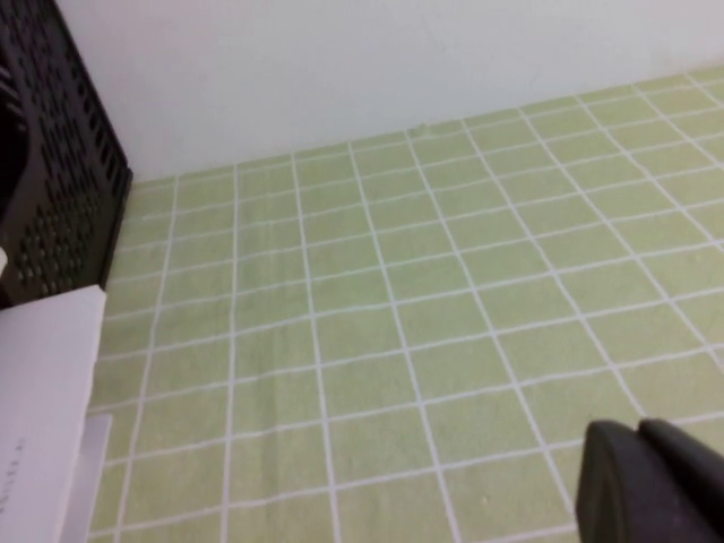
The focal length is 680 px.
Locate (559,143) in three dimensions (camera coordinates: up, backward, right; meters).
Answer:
(0.100, -0.505, 0.152)

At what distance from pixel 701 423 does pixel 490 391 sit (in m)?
0.092

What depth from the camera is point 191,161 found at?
541 mm

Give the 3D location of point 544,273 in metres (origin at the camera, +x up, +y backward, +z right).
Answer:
(0.004, -0.394, 0.110)

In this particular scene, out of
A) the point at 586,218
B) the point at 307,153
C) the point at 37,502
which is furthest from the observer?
the point at 307,153

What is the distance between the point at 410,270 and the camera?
411 mm

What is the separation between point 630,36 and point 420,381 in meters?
0.363

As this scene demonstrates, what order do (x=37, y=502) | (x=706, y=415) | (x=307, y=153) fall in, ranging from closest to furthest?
(x=37, y=502), (x=706, y=415), (x=307, y=153)

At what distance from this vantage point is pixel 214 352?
1.232ft

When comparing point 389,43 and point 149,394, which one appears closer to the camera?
point 149,394

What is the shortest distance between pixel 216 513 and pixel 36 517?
0.092 m

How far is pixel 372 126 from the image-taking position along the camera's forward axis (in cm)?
54.8

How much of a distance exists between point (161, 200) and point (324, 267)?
161mm

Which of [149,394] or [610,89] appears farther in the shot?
[610,89]

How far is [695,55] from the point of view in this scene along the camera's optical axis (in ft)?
1.835

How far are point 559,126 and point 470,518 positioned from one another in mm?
342

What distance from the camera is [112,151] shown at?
50.0 centimetres

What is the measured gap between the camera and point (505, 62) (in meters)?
0.536

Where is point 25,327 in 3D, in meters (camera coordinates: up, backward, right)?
(-0.020, -0.291, -0.138)

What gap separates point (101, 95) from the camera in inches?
19.64

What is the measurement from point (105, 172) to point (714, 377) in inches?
15.44

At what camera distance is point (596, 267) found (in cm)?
39.4

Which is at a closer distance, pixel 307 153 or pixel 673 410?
pixel 673 410
